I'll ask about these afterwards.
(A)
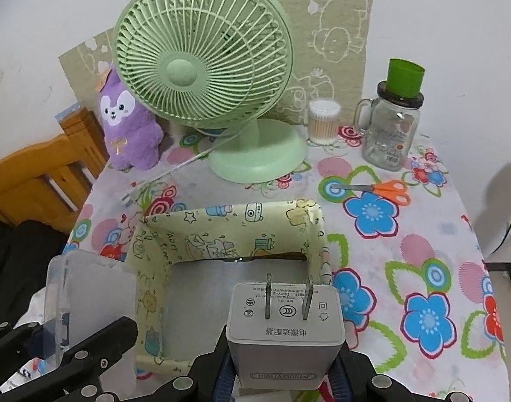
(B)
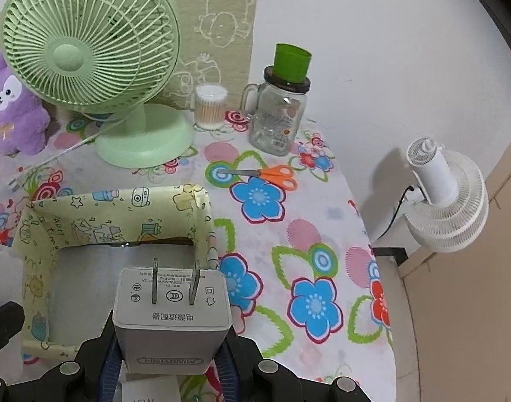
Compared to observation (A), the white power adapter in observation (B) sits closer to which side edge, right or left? Left.
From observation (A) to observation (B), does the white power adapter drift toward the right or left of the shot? Left.
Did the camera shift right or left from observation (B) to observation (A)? Left.
